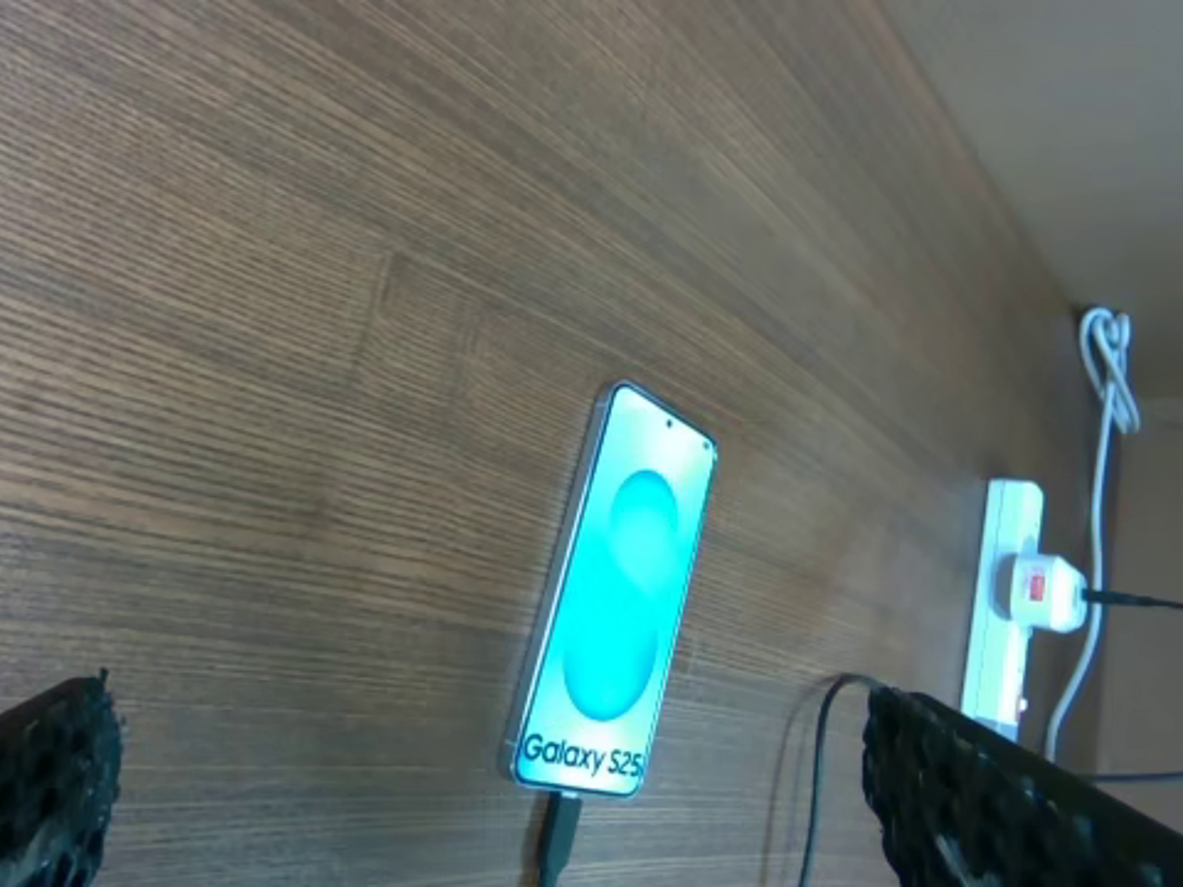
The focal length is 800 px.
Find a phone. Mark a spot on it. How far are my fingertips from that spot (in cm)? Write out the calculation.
Where the fingertips would meet: pixel (499, 728), depth ≈ 9.5 cm
Phone: pixel (644, 476), depth ≈ 30.4 cm
Ahead = object depth - fingertip depth = 30.4 - 9.5 = 20.9 cm
Right of the fingertips ≈ 5.3 cm
Down from the fingertips ≈ -2.2 cm
Total distance = √(ahead² + right² + down²) = √(20.9² + 5.3² + (-2.2)²) = 21.7 cm
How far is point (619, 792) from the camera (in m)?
0.298
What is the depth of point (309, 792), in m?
0.221
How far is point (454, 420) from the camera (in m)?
0.254
